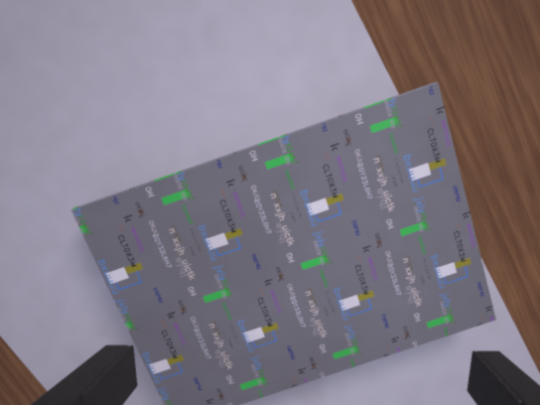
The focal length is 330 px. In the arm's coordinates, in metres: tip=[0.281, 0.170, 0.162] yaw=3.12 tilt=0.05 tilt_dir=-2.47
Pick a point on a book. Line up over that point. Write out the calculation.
Book: at (294, 256)
Going straight down, the gripper lands at: (298, 276)
Gap right in the picture ≈ -0.002 m
Gap up in the picture ≈ 0.011 m
Picture right, in the arm's axes = (cos(yaw), sin(yaw)) = (cos(3.12), sin(3.12)) = (-1.000, 0.022)
Picture up, in the arm's axes = (-sin(yaw), cos(yaw)) = (-0.022, -1.000)
Move = gap right × picture right + gap up × picture up = -0.002 × (-1.000, 0.022) + 0.011 × (-0.022, -1.000) = (0.002, -0.011) m
Goal = tip + move = (0.281, 0.170) + (0.002, -0.011) = (0.283, 0.159) m
Distance to move = √(0.002² + (-0.011)²) = 0.011 m
Lined up before moving (within 0.02 m)? 0.011 < 0.02, so yes
